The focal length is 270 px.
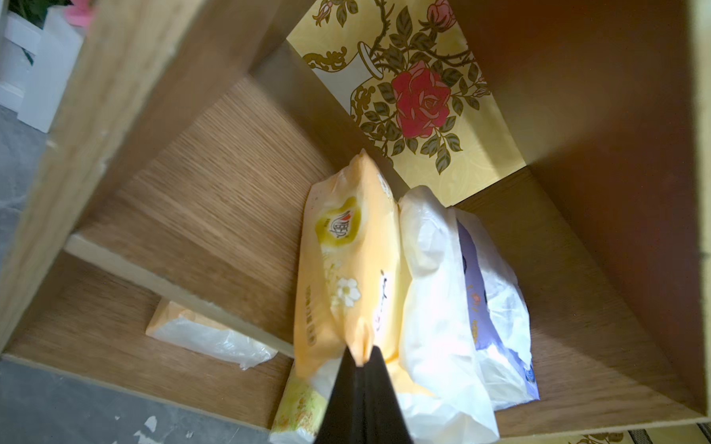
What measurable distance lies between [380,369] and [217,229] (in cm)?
8.8

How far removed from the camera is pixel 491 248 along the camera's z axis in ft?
0.757

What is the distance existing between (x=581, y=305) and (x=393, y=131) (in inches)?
15.55

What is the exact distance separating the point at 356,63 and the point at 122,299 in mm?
441

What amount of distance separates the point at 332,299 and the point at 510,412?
8.87 inches

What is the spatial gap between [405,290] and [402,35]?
0.439 meters

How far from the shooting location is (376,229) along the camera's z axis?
0.402 ft

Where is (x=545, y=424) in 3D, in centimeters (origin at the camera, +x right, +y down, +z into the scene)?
(14.9, 14.8, 21.3)

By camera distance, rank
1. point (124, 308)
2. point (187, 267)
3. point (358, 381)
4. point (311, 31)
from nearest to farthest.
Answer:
point (358, 381)
point (187, 267)
point (124, 308)
point (311, 31)

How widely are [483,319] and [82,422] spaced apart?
26.9cm

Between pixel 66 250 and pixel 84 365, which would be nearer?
pixel 66 250

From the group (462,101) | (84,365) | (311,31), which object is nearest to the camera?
(84,365)

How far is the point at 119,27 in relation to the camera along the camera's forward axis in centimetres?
4.5

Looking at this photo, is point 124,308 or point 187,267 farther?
point 124,308

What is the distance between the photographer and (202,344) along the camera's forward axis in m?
0.205

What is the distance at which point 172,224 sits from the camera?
0.106m

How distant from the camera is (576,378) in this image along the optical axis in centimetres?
21.3

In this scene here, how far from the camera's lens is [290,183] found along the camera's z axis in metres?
0.172

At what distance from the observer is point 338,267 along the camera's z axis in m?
0.112

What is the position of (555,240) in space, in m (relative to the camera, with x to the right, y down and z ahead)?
(0.209, 0.017, 0.277)

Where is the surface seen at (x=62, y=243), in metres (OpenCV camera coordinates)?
(-0.089, 0.006, 0.082)

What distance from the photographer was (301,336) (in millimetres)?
105

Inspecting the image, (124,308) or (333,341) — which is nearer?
(333,341)
